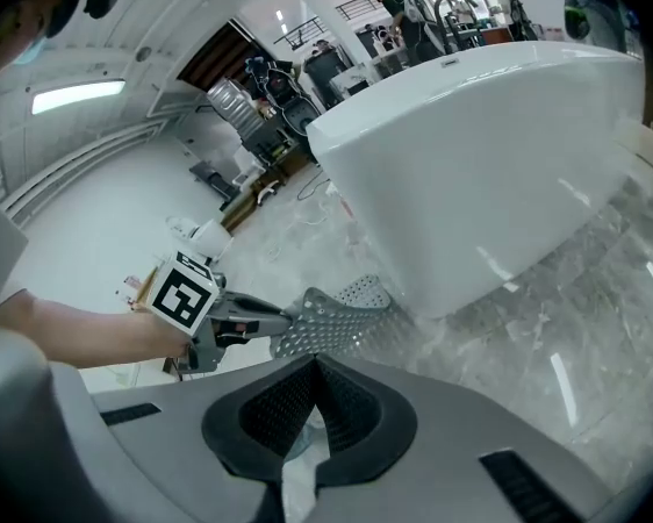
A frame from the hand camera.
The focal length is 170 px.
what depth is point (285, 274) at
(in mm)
1146mm

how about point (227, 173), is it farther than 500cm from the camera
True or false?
false

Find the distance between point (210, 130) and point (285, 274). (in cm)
480.3cm

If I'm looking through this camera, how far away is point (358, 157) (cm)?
18.6cm

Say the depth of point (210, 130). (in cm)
333.6cm

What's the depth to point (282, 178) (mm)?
2657mm

